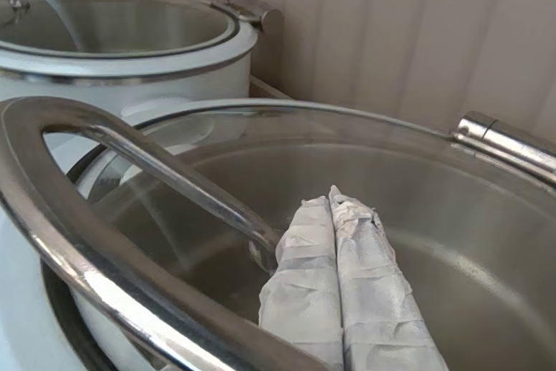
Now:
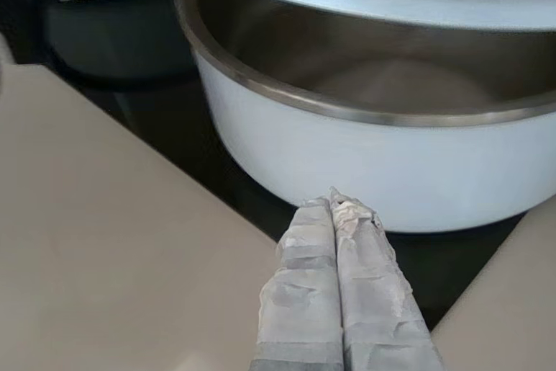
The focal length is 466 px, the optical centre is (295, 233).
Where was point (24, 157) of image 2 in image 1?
out of view
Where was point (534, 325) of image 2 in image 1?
out of view
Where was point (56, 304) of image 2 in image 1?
out of view
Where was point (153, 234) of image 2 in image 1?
out of view
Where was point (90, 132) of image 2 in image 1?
out of view
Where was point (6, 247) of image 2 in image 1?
out of view
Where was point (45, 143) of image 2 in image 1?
out of view
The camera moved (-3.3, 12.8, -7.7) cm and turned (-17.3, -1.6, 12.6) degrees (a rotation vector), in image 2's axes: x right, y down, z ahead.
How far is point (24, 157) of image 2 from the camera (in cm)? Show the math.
Match in image 1: out of view, so can't triangulate
Depth ≈ 39.6 cm
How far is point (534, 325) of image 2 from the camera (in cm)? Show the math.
Match in image 1: out of view, so can't triangulate
Depth ≈ 27.4 cm
